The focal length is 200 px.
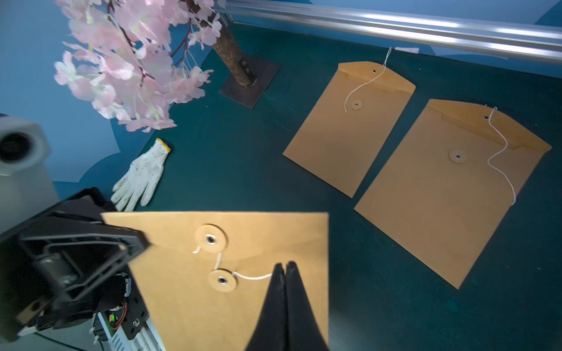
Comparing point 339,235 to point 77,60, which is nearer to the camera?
point 77,60

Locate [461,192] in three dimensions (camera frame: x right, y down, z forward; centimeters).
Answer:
(29.3, 4.4, 32.1)

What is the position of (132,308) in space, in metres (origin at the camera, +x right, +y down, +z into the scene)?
(-0.334, 0.302, 0.442)

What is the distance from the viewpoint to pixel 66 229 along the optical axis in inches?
5.84

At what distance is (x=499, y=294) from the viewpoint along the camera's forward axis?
10.62 inches

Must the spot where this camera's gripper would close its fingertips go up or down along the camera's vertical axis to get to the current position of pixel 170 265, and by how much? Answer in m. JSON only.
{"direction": "down", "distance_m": 0.029}

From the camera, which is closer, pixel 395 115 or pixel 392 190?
pixel 392 190

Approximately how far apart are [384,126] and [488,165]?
168mm

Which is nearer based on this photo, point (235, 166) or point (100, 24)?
point (100, 24)

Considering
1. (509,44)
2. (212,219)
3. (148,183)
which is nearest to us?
(212,219)

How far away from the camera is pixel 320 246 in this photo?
13.5 centimetres

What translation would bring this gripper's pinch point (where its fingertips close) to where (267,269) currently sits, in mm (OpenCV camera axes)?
(-11, 24, 55)

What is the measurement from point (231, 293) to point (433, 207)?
33.6 centimetres

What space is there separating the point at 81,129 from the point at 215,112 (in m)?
0.372

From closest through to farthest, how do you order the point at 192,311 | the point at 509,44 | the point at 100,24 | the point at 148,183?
1. the point at 192,311
2. the point at 100,24
3. the point at 509,44
4. the point at 148,183

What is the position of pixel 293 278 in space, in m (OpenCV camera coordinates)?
(0.005, 0.044, 0.082)

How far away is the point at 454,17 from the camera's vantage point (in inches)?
14.09

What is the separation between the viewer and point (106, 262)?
0.531 feet

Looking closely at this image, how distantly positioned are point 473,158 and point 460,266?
0.164 metres

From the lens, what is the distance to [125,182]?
601mm

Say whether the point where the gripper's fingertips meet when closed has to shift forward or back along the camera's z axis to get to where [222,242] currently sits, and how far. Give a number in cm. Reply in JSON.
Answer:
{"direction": "forward", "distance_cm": 5.0}

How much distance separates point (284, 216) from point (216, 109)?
52.9 centimetres

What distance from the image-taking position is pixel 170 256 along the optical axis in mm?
162

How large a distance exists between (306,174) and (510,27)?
40.2 cm

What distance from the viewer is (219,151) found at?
528 mm

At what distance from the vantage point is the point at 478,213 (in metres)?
0.305

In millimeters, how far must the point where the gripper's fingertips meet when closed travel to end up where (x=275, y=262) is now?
55
